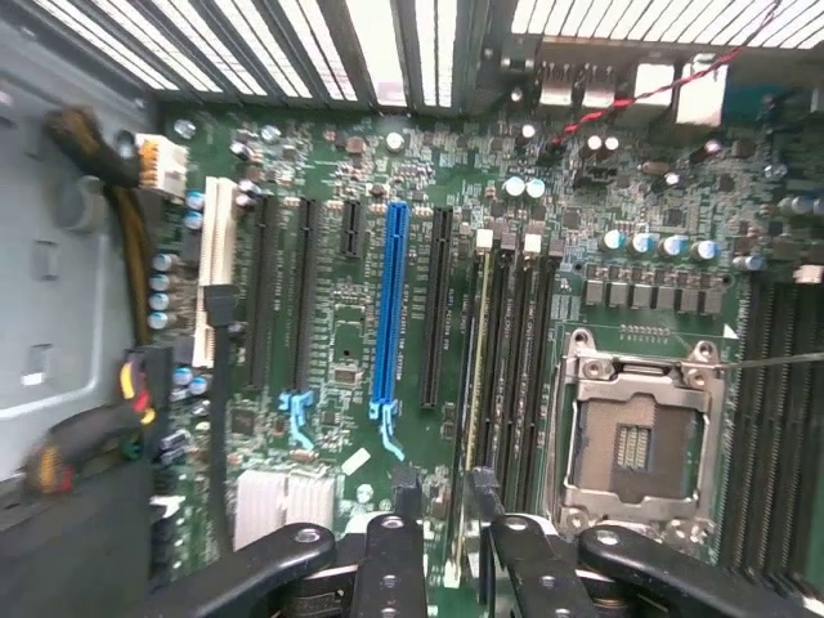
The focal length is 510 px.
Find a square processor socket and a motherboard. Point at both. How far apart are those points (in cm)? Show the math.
Square processor socket: pixel (639, 466), depth ≈ 23.1 cm
Motherboard: pixel (470, 292), depth ≈ 23.4 cm
Offset across the image ≈ 11.1 cm
Depth offset = 23.4 - 23.1 = 0.3 cm
Total distance = √(offset across the image² + depth offset²) = √(11.1² + 0.3²) = 11.1 cm
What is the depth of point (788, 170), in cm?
22.4
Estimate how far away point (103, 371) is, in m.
0.223
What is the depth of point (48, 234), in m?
0.186
